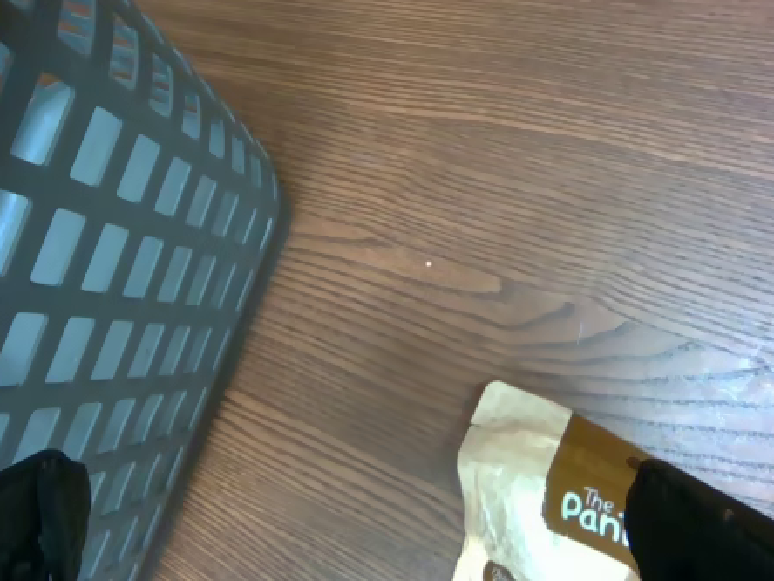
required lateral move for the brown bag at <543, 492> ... right
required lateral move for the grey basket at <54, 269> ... left
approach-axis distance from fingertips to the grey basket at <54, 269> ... 4 in
